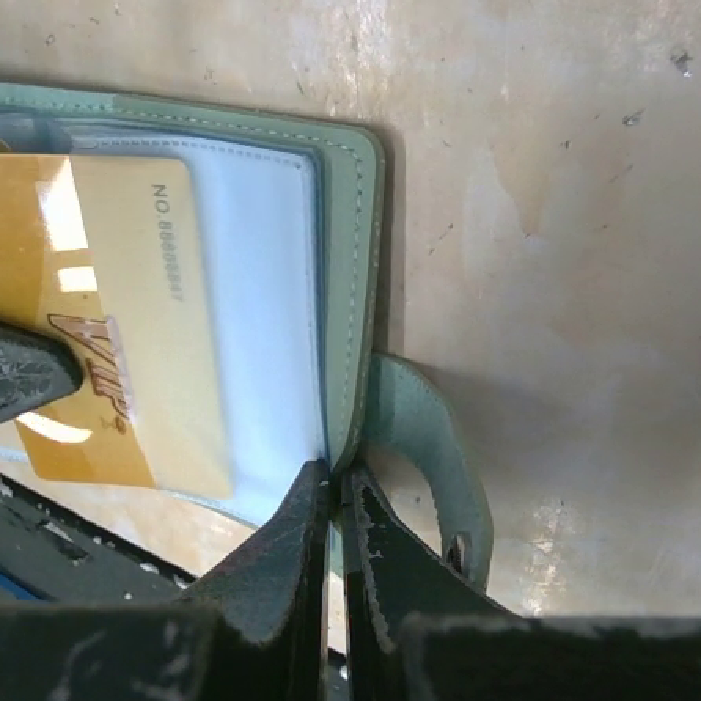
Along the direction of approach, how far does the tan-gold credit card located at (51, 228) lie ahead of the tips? 3.2 cm
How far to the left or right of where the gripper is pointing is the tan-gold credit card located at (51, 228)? 5.9 cm to the left
